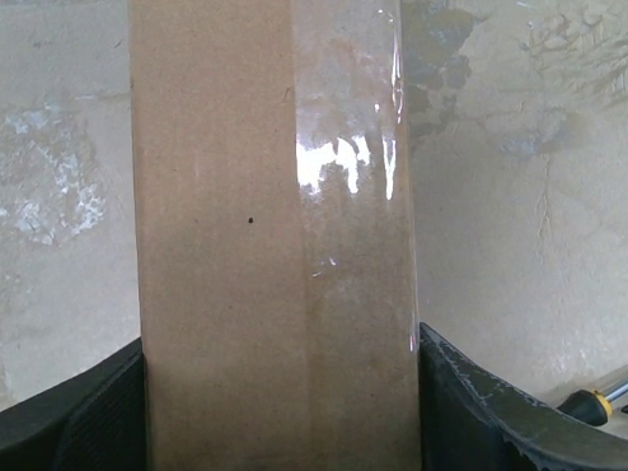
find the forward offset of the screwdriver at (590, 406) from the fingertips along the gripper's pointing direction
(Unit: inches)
1.9 inches
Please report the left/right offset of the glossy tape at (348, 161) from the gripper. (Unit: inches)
0.5 inches right
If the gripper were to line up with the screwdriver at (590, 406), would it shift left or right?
right
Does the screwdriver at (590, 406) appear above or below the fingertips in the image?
below
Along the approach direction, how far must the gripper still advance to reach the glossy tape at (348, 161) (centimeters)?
0.8 centimeters
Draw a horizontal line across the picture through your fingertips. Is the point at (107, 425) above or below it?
below
